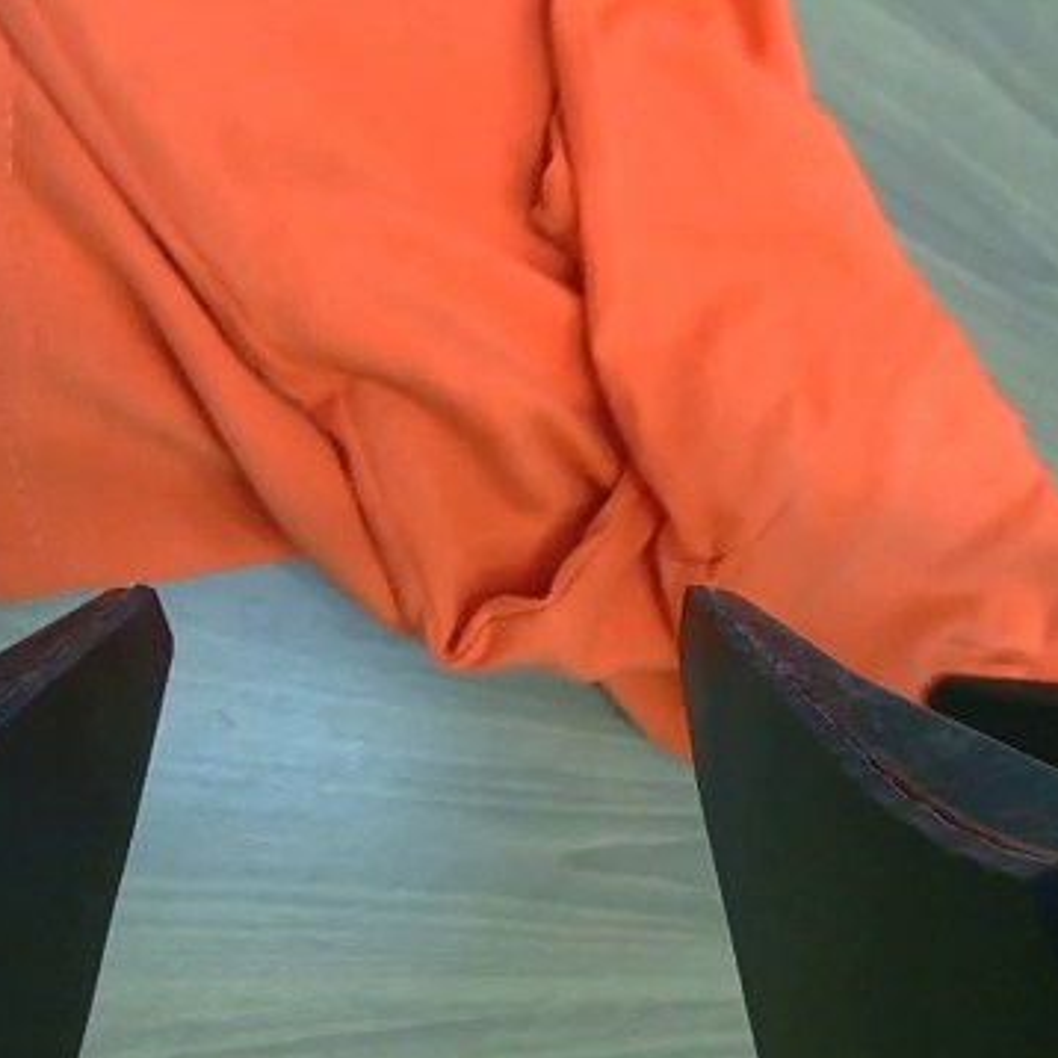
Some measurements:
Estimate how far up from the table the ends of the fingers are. I'd estimate 0.109 metres.
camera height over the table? It's 0.235 metres up.
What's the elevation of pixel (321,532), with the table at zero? Its height is 0.016 metres.
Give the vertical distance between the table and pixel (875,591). It's 0.026 metres up.
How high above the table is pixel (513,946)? Its height is 0.000 metres.
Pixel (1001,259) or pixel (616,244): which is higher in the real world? It's pixel (616,244).
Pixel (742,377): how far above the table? Its height is 0.032 metres.
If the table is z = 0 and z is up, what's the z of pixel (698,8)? Its height is 0.018 metres.
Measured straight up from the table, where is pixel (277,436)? It's 0.017 metres up.
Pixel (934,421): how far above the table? It's 0.029 metres up.
